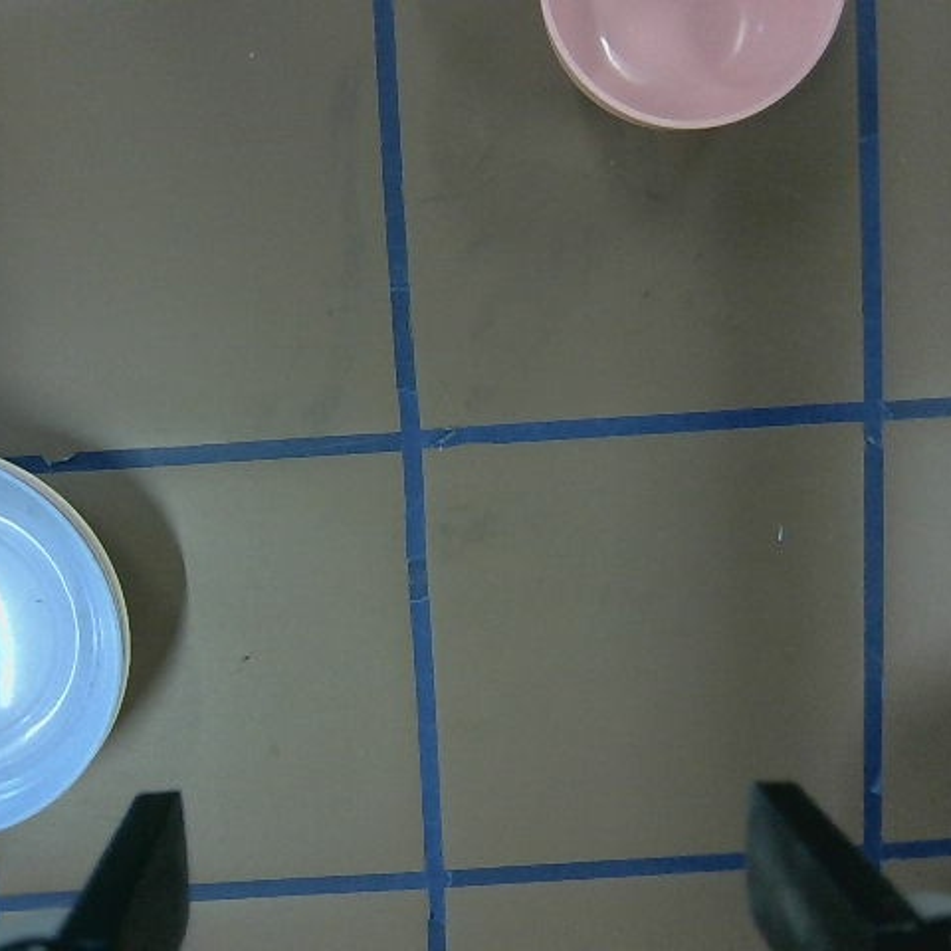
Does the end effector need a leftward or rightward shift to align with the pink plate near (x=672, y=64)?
right

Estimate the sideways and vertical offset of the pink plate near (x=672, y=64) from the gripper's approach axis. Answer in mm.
right: 125 mm, up: 227 mm

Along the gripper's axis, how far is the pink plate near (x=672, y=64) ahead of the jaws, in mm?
321 mm

